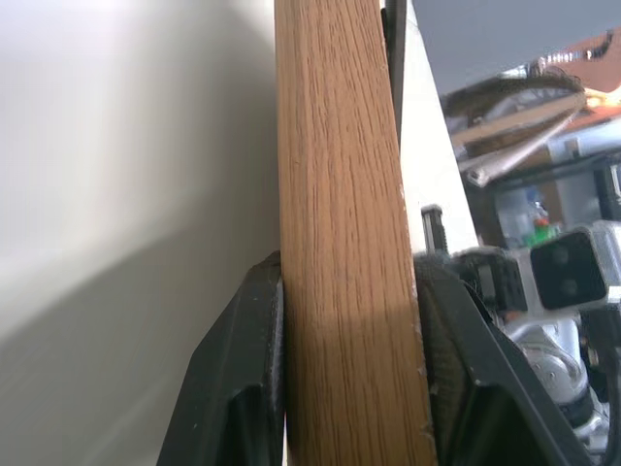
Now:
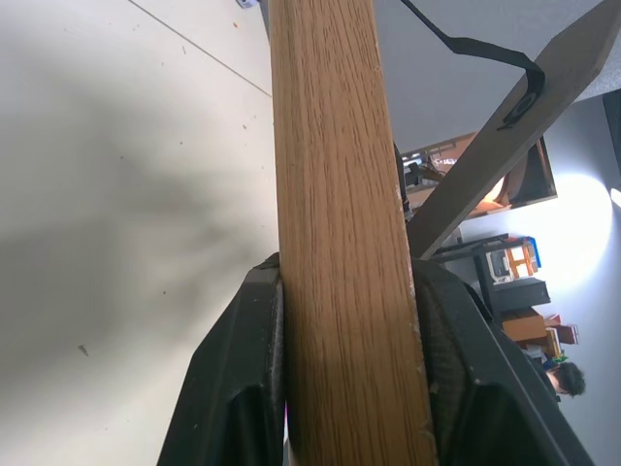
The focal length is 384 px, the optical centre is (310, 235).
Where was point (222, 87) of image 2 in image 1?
hidden
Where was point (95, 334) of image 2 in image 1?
hidden
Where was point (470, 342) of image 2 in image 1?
on the gripper
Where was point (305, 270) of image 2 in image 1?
moved
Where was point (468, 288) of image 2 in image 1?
on the gripper
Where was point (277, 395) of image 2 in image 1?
on the gripper
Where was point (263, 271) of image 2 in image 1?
on the gripper
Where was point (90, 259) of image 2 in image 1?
hidden
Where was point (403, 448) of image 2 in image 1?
on the gripper
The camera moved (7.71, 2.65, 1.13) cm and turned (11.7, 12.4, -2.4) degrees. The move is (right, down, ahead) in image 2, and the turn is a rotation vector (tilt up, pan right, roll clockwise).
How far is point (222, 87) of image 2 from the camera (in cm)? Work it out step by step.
Same point in image 1: hidden, so can't triangulate
Estimated depth ≈ 39.9 cm
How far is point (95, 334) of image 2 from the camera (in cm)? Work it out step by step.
Same point in image 1: hidden, so can't triangulate
Estimated depth ≈ 18.1 cm
